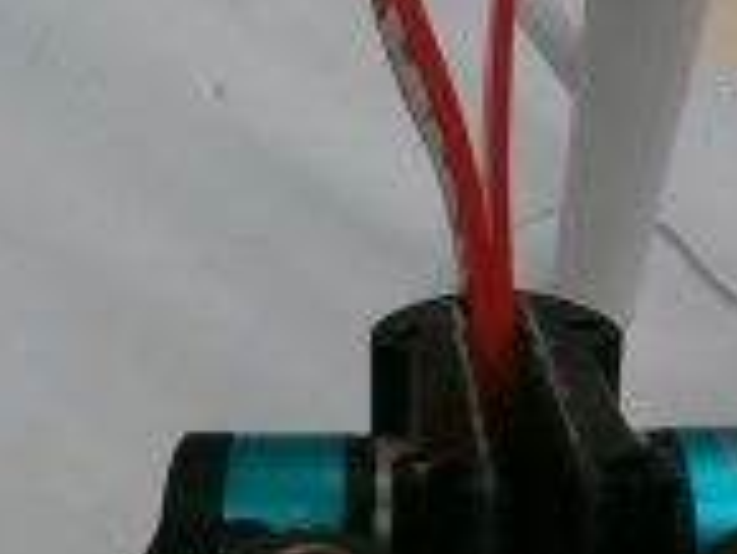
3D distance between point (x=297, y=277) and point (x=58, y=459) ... 0.074 metres.
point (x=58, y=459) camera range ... 0.261 metres.
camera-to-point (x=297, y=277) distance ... 0.283 metres.
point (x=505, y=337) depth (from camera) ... 0.108 metres.
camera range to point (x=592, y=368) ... 0.095 metres.
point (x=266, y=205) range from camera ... 0.296 metres.
